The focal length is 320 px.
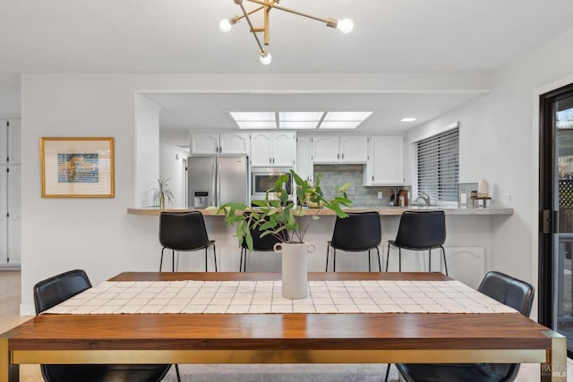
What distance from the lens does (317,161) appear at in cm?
534

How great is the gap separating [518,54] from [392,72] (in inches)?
40.4

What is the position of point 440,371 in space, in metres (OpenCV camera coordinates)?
(0.64, 0.76, 1.35)

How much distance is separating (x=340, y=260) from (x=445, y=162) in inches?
81.3

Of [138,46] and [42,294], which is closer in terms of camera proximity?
[42,294]

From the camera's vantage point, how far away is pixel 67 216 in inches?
126

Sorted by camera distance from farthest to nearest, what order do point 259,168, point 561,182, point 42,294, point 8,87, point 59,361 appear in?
1. point 259,168
2. point 8,87
3. point 561,182
4. point 42,294
5. point 59,361

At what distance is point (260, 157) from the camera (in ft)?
16.6

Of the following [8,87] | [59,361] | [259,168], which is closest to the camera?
[59,361]

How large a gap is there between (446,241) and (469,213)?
47cm

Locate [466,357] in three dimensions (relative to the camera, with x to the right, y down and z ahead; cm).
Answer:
(57, 53, 102)

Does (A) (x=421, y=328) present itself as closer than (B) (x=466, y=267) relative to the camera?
Yes

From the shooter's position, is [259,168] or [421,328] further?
[259,168]

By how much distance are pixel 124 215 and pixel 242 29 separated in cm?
211

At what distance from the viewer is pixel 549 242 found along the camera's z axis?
253cm

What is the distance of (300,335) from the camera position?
1017mm

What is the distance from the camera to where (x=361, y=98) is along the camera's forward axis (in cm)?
343

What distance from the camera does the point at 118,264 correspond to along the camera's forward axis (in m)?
3.21

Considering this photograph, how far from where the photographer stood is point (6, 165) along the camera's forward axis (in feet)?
15.8

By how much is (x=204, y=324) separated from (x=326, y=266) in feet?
6.57

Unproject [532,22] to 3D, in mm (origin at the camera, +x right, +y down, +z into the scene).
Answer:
(1683, -1152, 2201)

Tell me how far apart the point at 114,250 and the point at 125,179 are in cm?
72

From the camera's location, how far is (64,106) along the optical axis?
10.4 ft
